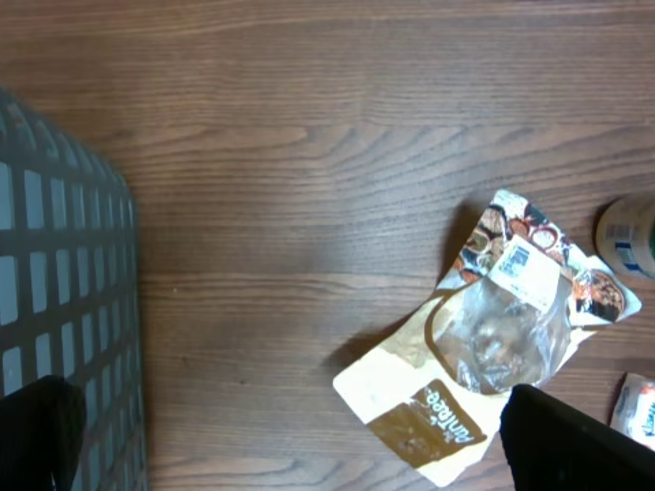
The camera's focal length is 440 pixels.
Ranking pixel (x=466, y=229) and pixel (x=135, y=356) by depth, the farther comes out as pixel (x=466, y=229).
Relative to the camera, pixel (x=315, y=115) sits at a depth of 37.1cm.
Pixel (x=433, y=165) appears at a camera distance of 37.7cm.
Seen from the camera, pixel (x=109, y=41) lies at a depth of 36.0cm.
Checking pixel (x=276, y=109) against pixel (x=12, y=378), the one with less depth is pixel (x=12, y=378).
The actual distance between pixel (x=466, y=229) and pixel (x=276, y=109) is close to 18.7cm.
